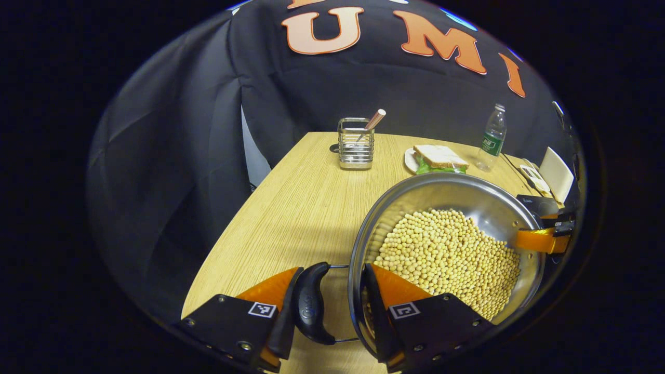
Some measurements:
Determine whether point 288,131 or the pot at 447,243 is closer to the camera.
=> The pot at 447,243
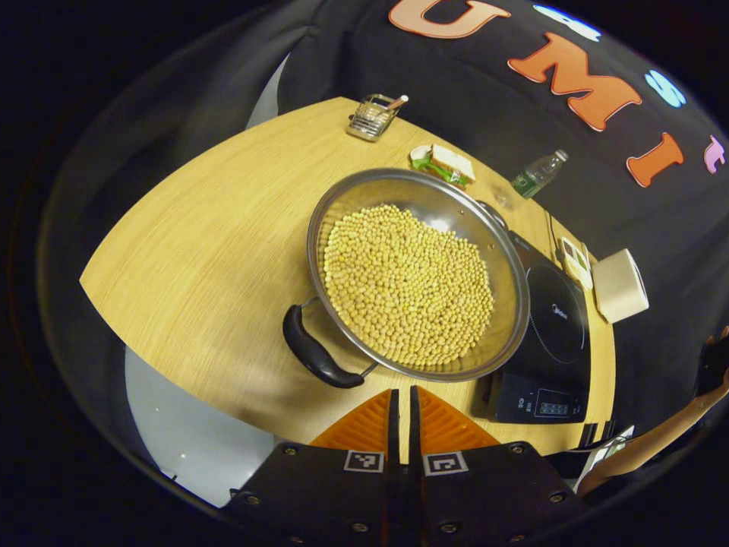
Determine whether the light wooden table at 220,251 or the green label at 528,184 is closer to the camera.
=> The light wooden table
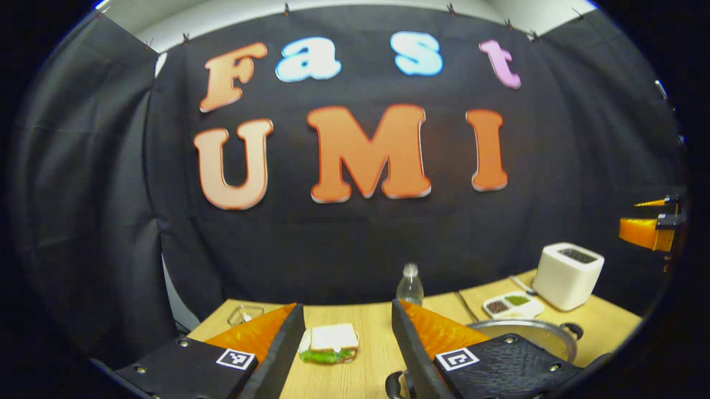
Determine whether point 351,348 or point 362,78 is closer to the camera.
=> Point 351,348
